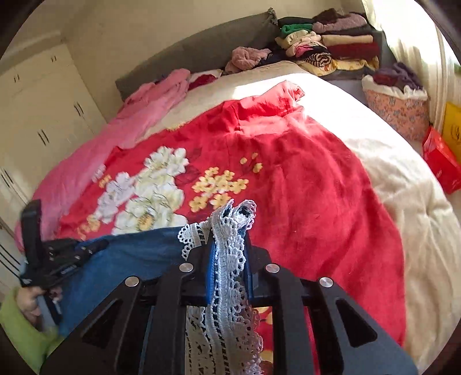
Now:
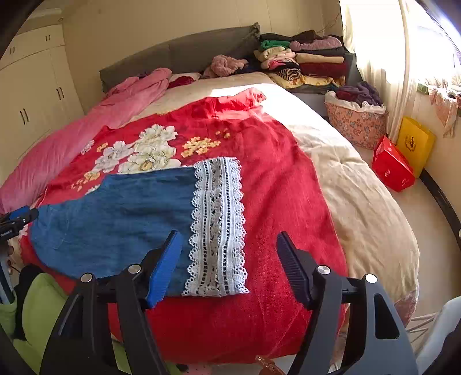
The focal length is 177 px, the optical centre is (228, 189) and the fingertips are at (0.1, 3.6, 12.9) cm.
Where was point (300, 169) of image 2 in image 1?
[383, 260]
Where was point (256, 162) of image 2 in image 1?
[310, 244]
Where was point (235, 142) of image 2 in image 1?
[271, 191]
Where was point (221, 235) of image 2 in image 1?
out of view
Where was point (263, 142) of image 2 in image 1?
[321, 191]
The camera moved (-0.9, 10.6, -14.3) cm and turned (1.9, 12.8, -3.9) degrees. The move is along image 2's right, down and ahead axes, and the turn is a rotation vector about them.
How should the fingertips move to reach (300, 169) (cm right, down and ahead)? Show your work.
In image 1: (383, 260)
Lens distortion: too large to triangulate
Estimated depth ≈ 26.7 cm
Right of the camera ≈ 11.5 cm
Down from the camera ≈ -3.2 cm
Offset = (right, down, depth) - fingertips = (11.5, -3.2, 26.7) - (0.1, 3.6, 12.9) = (11.4, -6.8, 13.8) cm
If I closed now, would that point be between the fingertips? no
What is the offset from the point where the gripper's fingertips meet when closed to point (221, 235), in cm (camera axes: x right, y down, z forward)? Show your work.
In image 1: out of view, so can't triangulate
Estimated depth ≈ 19.5 cm
Right of the camera = (x - centre x) × depth / focal length = (221 - 228) × 19.5 / 177 = -0.8 cm
Down from the camera = (y - centre y) × depth / focal length = (235 - 189) × 19.5 / 177 = 5.1 cm
Offset = (right, down, depth) - fingertips = (-0.8, 5.1, 19.5) - (0.1, 3.6, 12.9) = (-0.9, 1.5, 6.6) cm
If I closed now, would that point be between the fingertips? no
